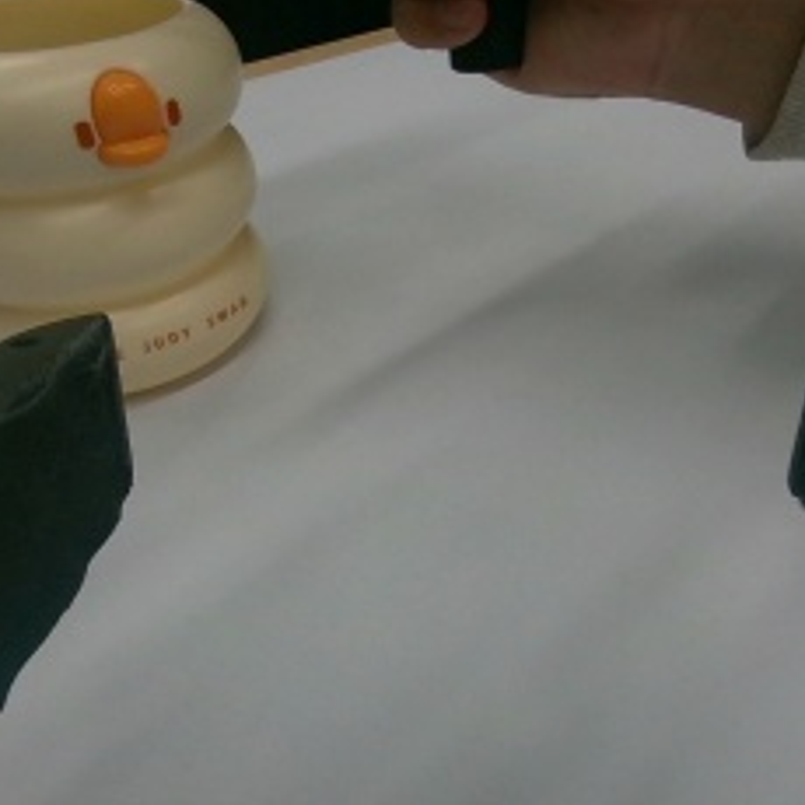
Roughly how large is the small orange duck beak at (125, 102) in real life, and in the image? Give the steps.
Real size ≈ 2.2 cm
Opposite edges: (118, 67), (138, 164)
Size in pixels = √((138 − 118)² + (164 − 67)²) = 99 px
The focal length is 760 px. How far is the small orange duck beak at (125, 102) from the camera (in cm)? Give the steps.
Distance = focal length × real size ÷ size in pixels = 760 × 2.2 ÷ 99 = 16.9 cm
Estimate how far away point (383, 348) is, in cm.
25.3
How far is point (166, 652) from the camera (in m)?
0.163
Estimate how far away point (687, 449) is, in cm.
21.1
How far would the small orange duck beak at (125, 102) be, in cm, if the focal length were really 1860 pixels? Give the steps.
Distance = focal length × real size ÷ size in pixels = 1860 × 2.2 ÷ 99 = 41.3 cm
